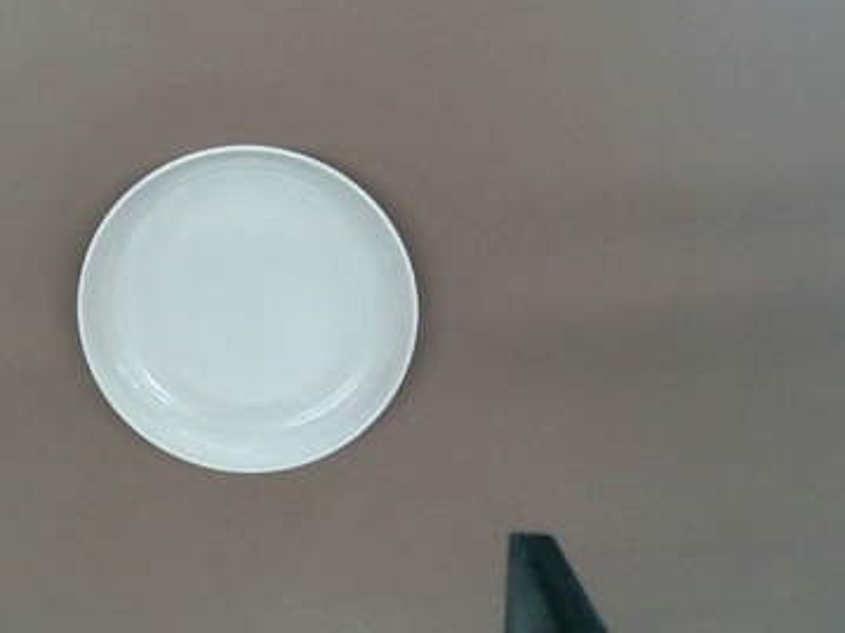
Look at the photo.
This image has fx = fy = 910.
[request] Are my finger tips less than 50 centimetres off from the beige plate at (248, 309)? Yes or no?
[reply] yes
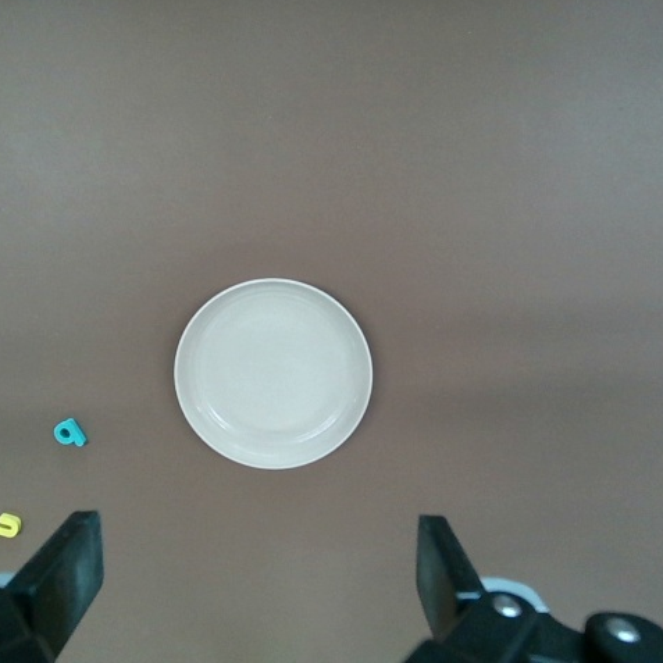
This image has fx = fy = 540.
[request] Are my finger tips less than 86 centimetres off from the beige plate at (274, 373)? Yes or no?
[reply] yes
